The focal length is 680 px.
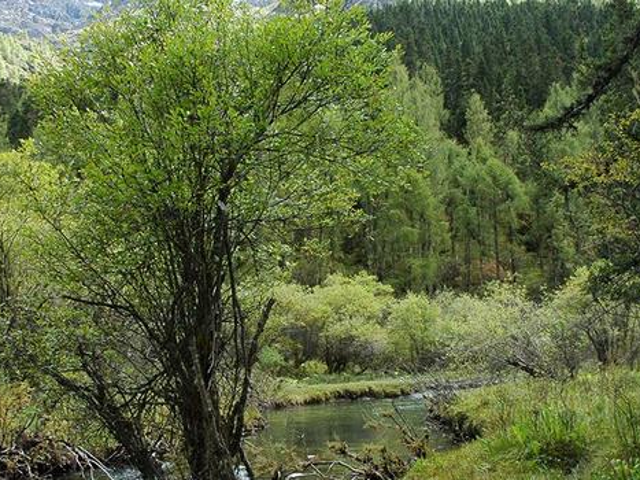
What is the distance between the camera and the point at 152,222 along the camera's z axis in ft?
30.9

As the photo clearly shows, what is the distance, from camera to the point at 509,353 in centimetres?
2385

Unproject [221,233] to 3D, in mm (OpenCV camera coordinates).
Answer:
(-1432, -89, 9771)

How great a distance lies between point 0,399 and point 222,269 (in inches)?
464

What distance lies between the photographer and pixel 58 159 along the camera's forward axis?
12380 mm

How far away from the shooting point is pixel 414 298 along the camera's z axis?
5132 centimetres

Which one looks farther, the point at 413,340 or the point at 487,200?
the point at 487,200

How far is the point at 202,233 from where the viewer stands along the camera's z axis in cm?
948

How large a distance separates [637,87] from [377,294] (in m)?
41.8

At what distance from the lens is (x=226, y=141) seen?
9.27 meters

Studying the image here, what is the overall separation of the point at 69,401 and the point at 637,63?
16.1 metres

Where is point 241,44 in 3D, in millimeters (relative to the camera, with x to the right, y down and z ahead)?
(-1130, -2818, 9749)

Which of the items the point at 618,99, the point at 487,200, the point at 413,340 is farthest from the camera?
the point at 487,200

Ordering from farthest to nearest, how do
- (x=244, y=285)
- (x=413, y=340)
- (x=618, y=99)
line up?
1. (x=413, y=340)
2. (x=618, y=99)
3. (x=244, y=285)

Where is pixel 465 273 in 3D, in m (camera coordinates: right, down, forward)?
(15.76, 3.66, 74.94)

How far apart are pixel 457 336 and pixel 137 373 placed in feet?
77.5

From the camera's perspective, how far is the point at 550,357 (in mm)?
20330

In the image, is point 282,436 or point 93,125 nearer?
point 93,125

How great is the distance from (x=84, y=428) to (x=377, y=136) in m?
6.88

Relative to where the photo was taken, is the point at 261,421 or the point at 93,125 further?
the point at 261,421

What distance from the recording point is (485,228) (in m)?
76.6

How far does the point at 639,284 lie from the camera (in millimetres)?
11748

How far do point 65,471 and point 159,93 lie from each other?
1405cm
